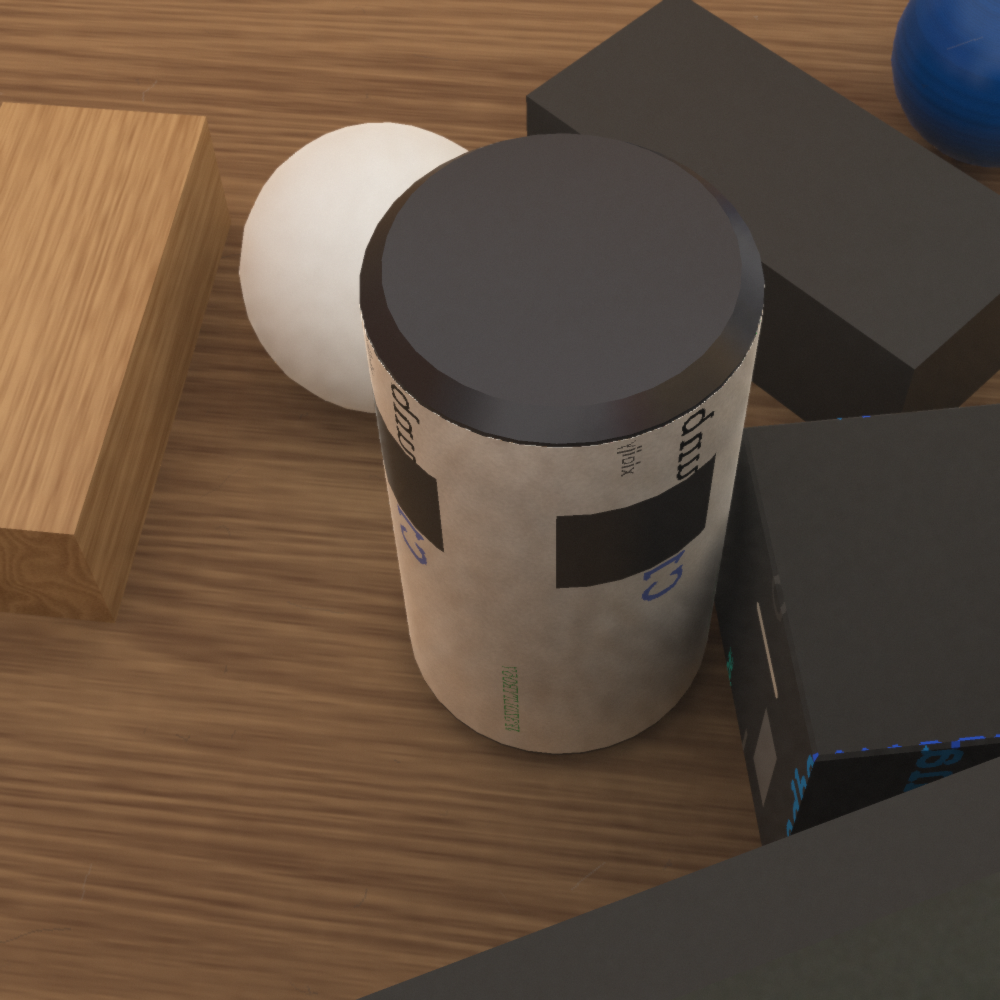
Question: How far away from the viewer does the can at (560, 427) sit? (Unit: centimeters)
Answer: 24.6 cm

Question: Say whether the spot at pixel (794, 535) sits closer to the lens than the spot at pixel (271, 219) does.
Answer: yep

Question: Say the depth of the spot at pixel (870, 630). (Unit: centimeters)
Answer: 28.6 cm

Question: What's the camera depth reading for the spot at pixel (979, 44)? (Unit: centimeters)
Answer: 39.5 cm

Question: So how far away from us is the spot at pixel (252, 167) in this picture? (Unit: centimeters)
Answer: 44.4 cm

